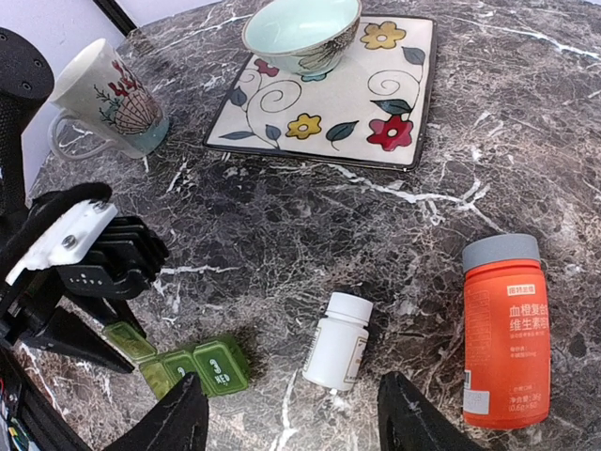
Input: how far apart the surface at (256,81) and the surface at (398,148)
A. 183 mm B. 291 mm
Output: A.
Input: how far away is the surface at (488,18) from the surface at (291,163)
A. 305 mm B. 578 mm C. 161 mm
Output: A.
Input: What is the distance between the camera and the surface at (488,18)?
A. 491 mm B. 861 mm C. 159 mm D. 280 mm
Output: D.
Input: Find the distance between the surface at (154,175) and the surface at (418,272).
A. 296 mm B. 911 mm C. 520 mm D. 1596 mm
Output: A.
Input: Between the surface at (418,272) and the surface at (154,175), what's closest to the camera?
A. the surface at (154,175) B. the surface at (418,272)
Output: B.
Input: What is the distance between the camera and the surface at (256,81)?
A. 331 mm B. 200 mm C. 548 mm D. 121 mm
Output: A.
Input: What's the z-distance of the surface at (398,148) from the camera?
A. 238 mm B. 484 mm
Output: A.
